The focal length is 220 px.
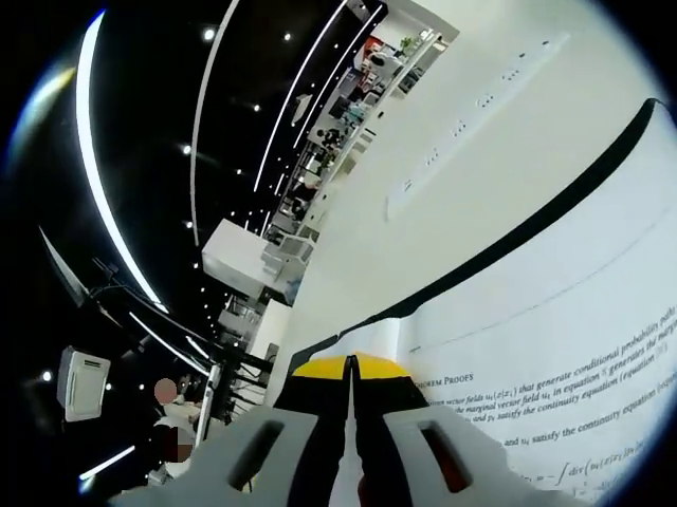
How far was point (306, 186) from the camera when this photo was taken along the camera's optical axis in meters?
4.797

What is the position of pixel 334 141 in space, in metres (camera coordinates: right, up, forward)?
(-0.296, 2.763, 4.735)

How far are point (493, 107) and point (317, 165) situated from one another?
5423mm

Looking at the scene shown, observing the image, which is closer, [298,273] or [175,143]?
[175,143]

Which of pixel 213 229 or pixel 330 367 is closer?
pixel 330 367

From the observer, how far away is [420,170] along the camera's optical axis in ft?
0.621

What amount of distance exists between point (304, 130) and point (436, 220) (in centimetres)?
606.5

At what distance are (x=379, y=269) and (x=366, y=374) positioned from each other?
0.103 meters

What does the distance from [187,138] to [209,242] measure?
2461 mm

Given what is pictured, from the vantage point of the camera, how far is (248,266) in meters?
4.073

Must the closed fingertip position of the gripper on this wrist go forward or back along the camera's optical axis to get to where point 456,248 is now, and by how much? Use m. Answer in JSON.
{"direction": "back", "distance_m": 0.023}

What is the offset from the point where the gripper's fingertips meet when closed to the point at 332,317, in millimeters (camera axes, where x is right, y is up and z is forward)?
(-19, 0, 101)

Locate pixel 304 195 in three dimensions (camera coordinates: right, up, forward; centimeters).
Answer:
(-97.7, 141.0, 484.3)

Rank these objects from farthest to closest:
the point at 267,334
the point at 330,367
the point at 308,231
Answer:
the point at 308,231
the point at 267,334
the point at 330,367

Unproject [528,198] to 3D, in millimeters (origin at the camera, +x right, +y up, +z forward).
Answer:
(75, 25, 68)

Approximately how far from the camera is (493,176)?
9.4cm

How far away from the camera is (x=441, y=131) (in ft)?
0.589

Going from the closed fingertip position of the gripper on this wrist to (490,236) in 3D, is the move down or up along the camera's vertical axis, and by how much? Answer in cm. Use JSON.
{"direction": "up", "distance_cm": 7.2}

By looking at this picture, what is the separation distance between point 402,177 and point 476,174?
124mm

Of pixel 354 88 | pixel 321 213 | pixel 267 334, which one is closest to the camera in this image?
pixel 267 334

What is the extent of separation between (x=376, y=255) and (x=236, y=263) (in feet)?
14.470

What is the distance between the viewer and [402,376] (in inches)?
3.25

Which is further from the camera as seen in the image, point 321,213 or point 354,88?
point 354,88

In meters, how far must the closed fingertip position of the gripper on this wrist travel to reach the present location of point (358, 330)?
0.028

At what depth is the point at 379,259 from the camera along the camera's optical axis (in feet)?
0.615

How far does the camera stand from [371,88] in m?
3.546

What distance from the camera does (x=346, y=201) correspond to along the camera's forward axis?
0.523 metres
